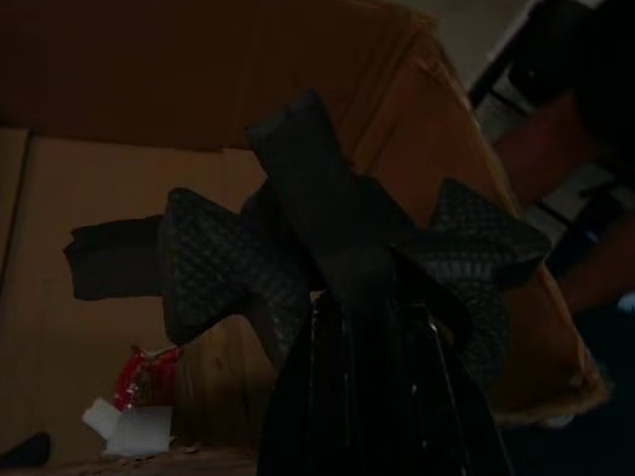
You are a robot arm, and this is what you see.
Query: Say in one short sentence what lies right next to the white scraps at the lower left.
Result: A shiny red wrapper lies right next to the white scraps.
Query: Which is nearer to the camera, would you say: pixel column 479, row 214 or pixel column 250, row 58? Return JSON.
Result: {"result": "pixel column 479, row 214"}
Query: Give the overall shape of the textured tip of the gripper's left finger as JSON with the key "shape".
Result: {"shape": "triangular"}
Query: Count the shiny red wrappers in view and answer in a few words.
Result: One red wrapper.
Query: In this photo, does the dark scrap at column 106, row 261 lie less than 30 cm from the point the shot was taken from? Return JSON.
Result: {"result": true}
